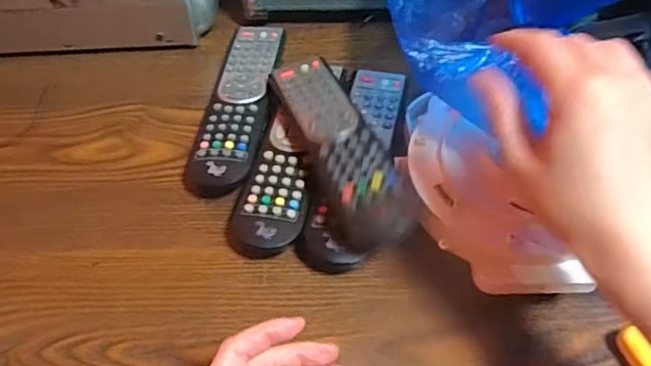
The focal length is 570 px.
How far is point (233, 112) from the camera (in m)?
0.47
